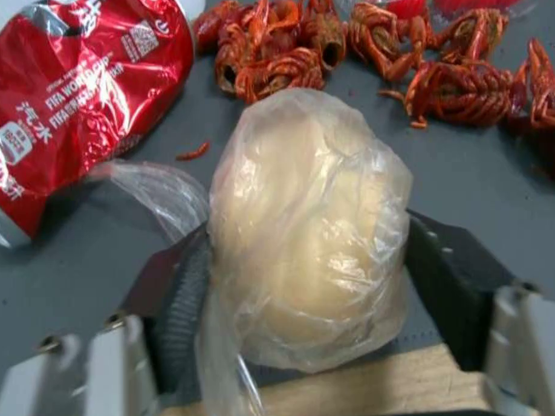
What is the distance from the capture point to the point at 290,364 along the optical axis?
0.114 metres

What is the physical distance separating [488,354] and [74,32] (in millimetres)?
206

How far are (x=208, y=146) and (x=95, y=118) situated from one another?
0.064 meters

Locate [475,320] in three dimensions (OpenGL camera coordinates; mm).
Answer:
(57, -24, -83)

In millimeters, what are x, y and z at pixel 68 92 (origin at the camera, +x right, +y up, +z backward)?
(-107, 44, -149)

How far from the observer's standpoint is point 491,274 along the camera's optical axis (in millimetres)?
87

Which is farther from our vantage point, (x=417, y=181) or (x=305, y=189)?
(x=417, y=181)

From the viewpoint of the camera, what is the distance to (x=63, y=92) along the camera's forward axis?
0.482 feet

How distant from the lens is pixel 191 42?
200 millimetres

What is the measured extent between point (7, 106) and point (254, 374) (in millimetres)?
139

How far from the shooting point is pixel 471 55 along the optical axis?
0.742 feet

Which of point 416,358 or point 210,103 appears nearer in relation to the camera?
point 416,358

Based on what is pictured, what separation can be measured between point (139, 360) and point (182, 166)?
0.394 ft

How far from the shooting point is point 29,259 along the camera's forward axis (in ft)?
0.500

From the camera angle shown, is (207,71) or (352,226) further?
(207,71)

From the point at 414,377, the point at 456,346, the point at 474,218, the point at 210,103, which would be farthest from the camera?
the point at 210,103

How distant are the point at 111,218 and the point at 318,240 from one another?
123 millimetres

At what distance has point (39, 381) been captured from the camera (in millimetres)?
71

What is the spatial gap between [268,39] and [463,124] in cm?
14.7

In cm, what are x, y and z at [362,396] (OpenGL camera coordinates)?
(3.4, -5.6, -11.7)

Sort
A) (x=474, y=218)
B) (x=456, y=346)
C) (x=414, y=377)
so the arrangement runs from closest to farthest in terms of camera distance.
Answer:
(x=456, y=346), (x=414, y=377), (x=474, y=218)

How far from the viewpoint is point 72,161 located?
5.83 inches

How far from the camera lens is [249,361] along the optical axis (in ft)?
0.392
